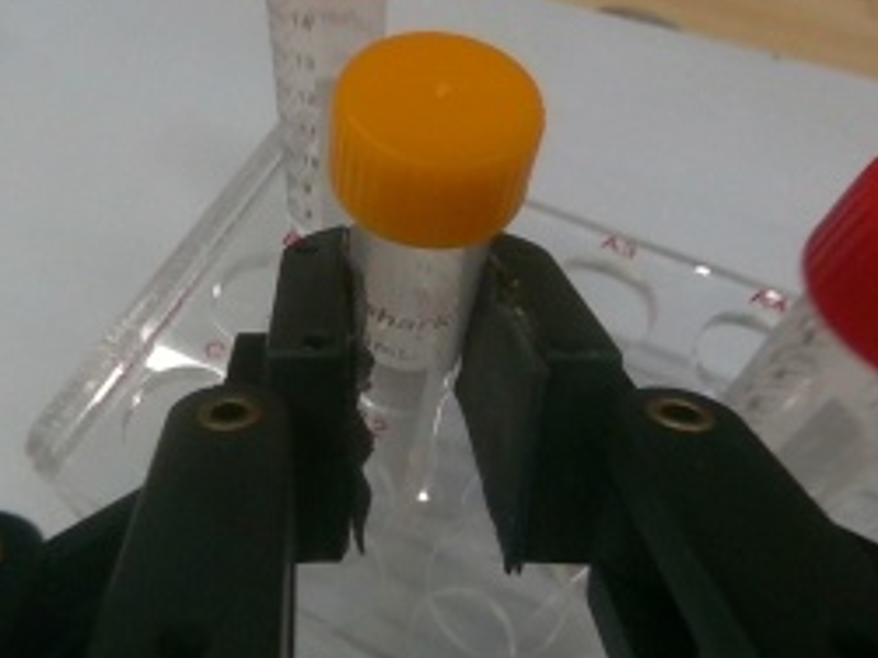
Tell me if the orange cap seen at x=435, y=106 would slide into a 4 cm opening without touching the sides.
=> Yes.
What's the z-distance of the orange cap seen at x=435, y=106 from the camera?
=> 6 cm.
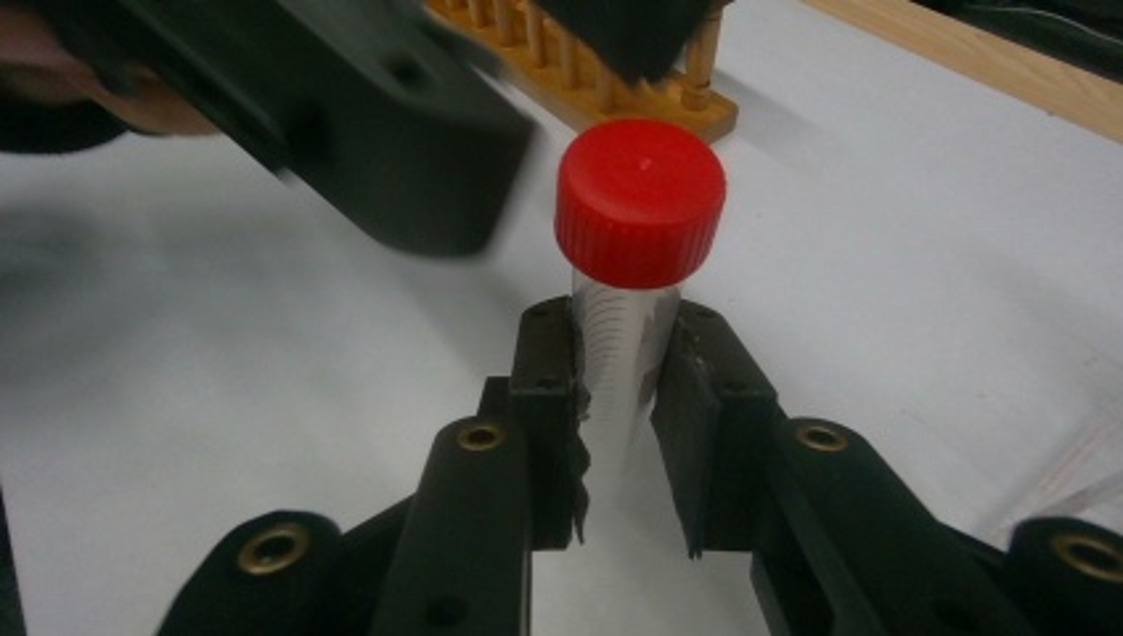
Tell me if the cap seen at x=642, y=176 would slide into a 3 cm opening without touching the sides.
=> Yes.
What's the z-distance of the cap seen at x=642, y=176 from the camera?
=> 6 cm.
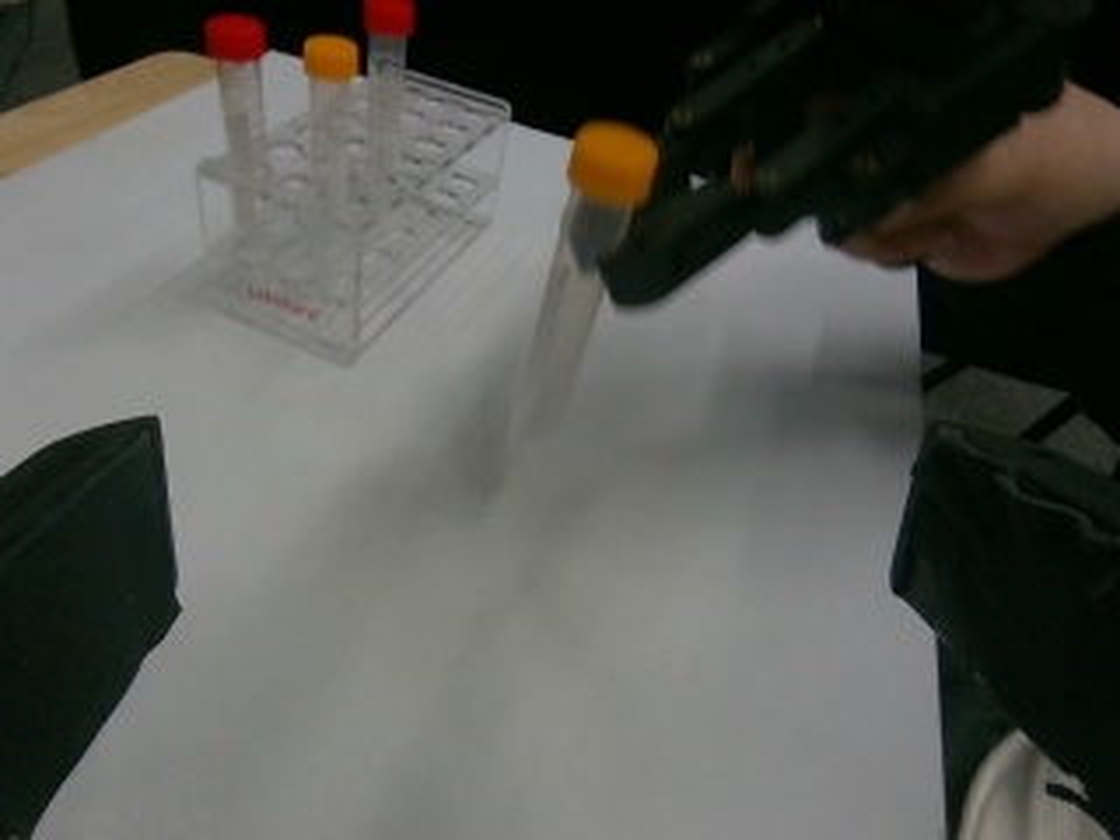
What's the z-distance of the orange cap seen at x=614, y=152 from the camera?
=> 18 cm.
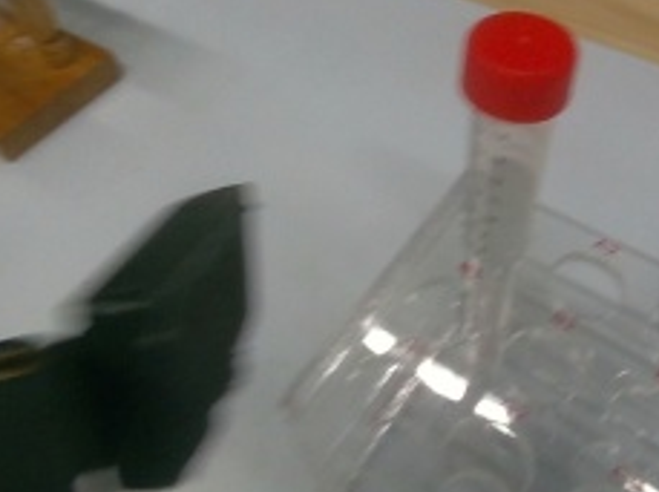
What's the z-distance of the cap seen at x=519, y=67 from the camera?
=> 11 cm.
